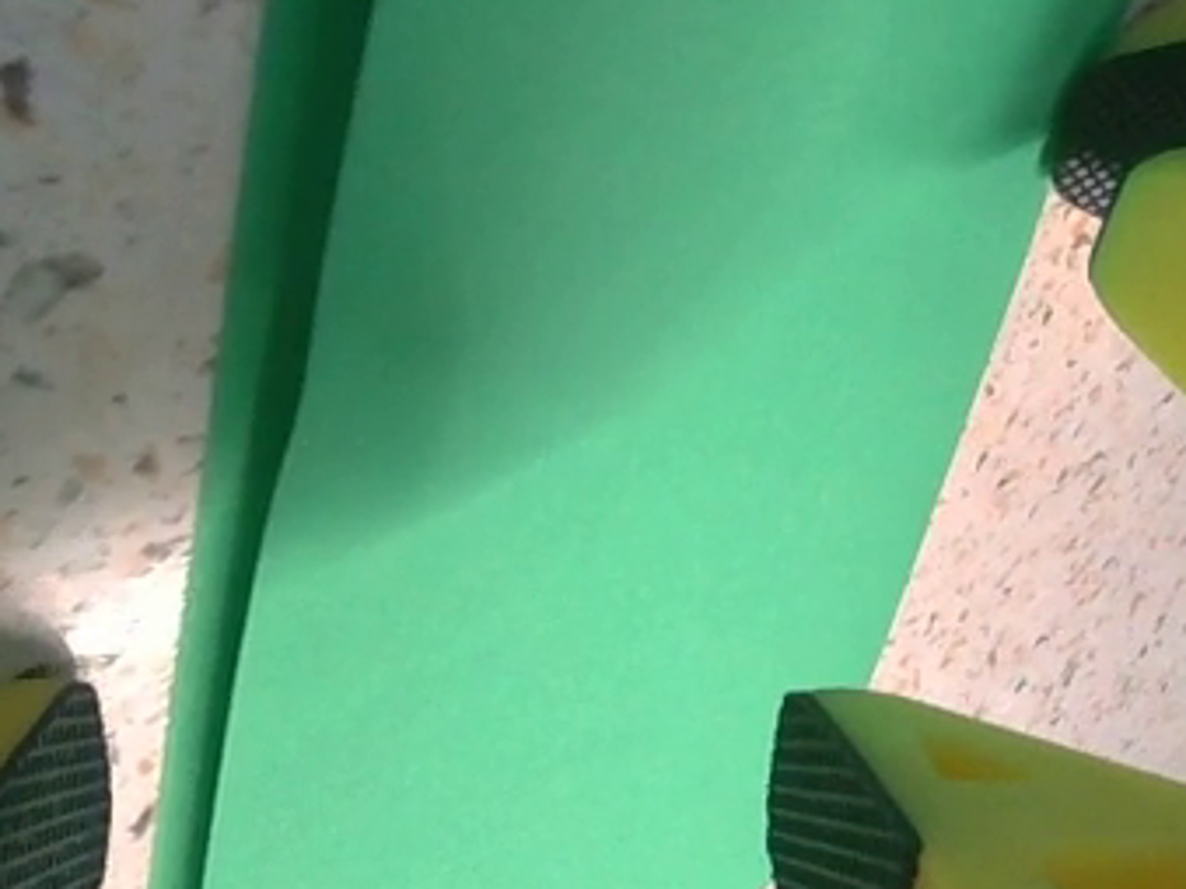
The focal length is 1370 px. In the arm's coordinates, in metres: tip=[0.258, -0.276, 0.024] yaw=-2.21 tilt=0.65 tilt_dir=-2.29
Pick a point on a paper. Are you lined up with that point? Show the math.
Paper: at (701, 180)
Where the gripper would land if it went straight down: (326, 625)
Offset right in the picture ~ 0.035 m
Offset up in the picture ~ 0.027 m
Picture right, in the arm's axes = (cos(yaw), sin(yaw)) = (cos(-2.21), sin(-2.21)) = (-0.597, -0.803)
Picture up, in the arm's axes = (-sin(yaw), cos(yaw)) = (0.803, -0.597)
Move = offset right * picture right + offset up * picture up = 0.035 * (-0.597, -0.803) + 0.027 * (0.803, -0.597) = (0.001, -0.044) m
New position = tip + move = (0.258, -0.276) + (0.001, -0.044) = (0.259, -0.320) m
Length of the move = sqrt(0.001**2 + (-0.044)**2) = 0.044 m
Lined up (within 0.02 m)? 0.044 >= 0.02, so no
